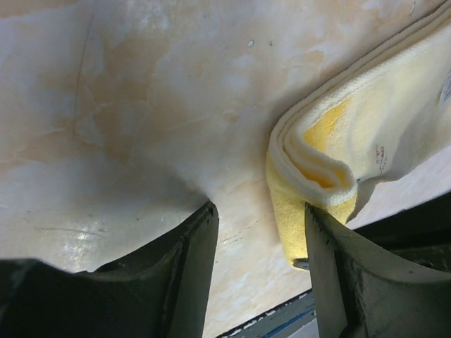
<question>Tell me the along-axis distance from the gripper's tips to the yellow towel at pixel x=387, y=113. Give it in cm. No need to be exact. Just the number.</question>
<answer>6</answer>
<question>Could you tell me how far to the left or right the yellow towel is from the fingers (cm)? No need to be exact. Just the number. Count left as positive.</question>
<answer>-8</answer>
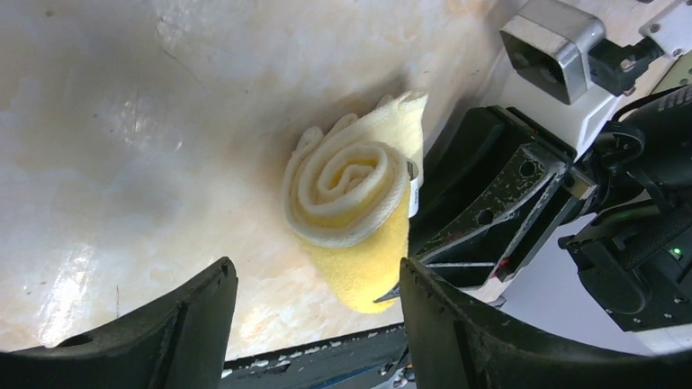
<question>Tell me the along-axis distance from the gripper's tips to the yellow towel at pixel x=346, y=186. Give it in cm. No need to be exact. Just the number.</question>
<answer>3</answer>
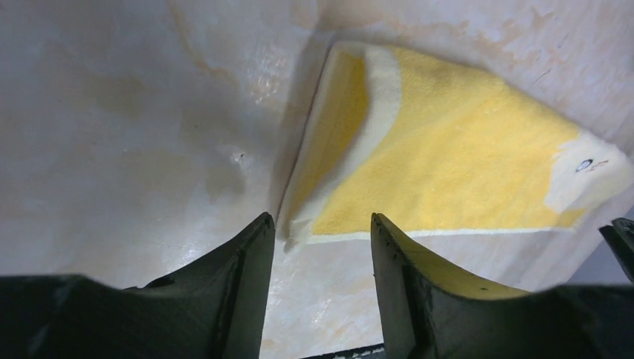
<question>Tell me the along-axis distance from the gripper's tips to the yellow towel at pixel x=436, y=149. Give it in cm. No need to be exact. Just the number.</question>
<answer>6</answer>
